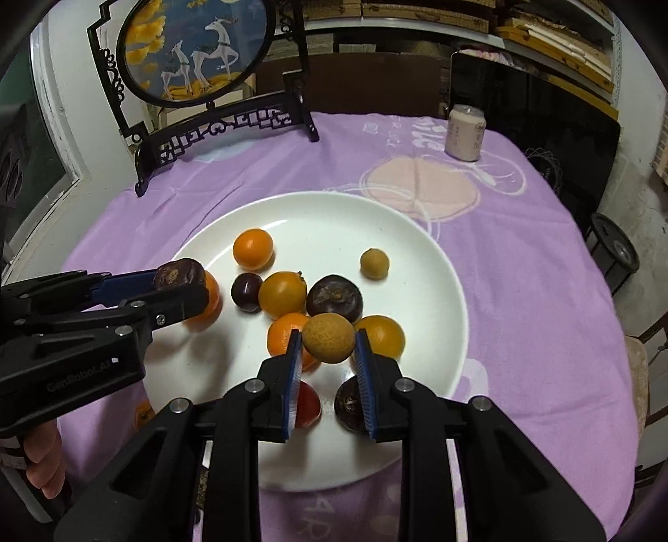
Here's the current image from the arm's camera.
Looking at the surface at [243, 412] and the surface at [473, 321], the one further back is the surface at [473, 321].
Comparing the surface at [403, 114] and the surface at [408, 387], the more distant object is the surface at [403, 114].
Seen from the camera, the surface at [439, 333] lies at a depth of 164 mm.
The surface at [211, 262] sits 234 mm from the camera.
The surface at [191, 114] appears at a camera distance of 994 mm.
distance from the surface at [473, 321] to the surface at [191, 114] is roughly 1448 mm
